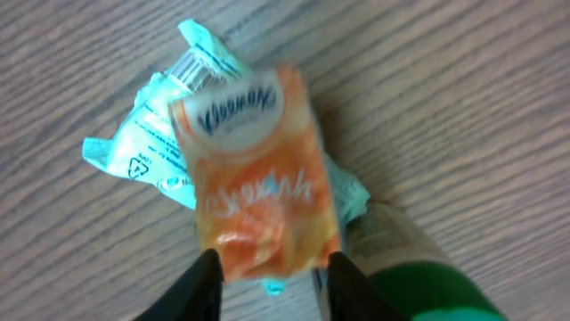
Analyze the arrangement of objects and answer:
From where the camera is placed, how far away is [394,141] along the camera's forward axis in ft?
0.526

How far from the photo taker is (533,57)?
152 mm

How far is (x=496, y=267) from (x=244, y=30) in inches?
8.39

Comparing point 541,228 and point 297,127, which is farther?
point 541,228

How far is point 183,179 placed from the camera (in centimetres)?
13.1

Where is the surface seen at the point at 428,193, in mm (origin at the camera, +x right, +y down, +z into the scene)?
(87, 20, 170)

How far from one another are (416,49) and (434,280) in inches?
4.35

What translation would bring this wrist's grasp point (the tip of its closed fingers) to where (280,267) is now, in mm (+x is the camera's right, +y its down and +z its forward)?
(0, 3, 6)

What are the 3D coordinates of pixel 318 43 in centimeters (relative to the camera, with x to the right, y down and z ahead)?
(1.8, -5.8, 14.4)

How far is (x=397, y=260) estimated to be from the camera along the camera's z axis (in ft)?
0.365

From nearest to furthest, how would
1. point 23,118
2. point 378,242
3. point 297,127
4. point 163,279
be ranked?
point 297,127, point 378,242, point 23,118, point 163,279

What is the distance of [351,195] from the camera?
0.138 metres

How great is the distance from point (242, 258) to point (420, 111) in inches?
4.78

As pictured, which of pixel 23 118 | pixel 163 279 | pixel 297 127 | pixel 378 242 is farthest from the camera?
pixel 163 279

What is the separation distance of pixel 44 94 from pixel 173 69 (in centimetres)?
7.5

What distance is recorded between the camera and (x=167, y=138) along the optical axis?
12.3 cm

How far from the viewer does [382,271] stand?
10.8 cm

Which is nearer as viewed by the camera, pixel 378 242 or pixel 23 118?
pixel 378 242

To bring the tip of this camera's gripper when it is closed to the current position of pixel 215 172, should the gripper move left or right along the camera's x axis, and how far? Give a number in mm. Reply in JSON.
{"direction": "left", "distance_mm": 23}

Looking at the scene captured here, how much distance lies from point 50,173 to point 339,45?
167 mm

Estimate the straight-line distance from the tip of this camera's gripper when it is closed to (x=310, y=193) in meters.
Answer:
0.026

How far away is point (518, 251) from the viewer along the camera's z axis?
18.5 cm

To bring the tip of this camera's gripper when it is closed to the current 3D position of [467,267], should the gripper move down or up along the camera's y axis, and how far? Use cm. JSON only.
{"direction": "down", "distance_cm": 3.5}

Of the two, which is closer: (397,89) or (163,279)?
(397,89)

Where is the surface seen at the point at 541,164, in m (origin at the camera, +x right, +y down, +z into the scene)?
(0.153, 0.003, 0.169)

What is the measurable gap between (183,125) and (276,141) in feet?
0.109

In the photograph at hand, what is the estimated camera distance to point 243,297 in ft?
0.600
